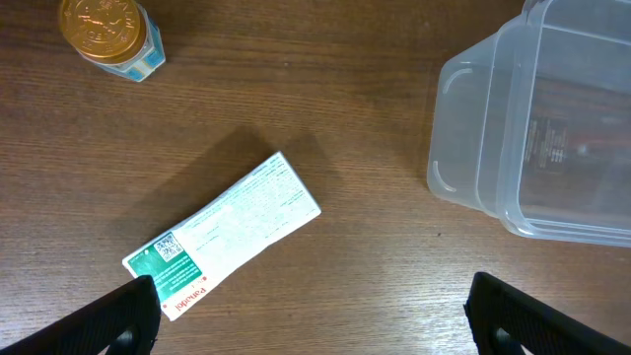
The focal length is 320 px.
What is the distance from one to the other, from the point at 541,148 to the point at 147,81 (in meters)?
0.323

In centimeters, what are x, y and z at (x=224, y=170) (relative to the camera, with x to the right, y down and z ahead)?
(-6.6, -0.6, 23.0)

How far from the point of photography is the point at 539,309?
0.070 m

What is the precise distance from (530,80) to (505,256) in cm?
17.5

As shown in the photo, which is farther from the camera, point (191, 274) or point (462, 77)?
point (462, 77)

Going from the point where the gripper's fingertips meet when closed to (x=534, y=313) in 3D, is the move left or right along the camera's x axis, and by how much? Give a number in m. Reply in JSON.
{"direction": "right", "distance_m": 0.048}

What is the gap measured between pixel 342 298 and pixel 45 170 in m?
0.228

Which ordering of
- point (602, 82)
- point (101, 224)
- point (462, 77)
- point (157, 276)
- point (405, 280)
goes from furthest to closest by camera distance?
point (602, 82)
point (405, 280)
point (462, 77)
point (101, 224)
point (157, 276)

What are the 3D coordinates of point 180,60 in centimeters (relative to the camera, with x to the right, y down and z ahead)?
(-9.4, -8.1, 22.0)

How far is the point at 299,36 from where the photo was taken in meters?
0.234

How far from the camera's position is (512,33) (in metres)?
0.182

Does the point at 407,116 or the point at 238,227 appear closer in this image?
the point at 238,227

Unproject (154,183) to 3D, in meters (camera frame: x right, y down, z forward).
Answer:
(-0.113, 0.004, 0.222)

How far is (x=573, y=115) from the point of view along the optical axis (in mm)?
285

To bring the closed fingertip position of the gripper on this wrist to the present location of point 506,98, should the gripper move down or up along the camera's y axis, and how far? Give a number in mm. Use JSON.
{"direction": "up", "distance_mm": 80}

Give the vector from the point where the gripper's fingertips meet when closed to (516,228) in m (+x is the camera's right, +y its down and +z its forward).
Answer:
(0.108, -0.007, 0.076)

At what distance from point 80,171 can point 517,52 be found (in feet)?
0.914

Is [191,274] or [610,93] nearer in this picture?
[191,274]

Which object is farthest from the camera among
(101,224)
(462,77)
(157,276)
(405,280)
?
(405,280)

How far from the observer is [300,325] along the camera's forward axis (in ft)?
0.817

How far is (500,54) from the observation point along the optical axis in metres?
0.191

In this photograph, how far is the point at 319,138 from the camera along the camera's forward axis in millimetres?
242

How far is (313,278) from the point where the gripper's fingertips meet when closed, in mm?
159

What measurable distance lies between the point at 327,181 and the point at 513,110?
0.422 feet

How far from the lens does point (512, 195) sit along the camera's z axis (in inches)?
6.77

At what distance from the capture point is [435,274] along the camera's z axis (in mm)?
269

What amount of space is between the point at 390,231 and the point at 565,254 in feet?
0.581
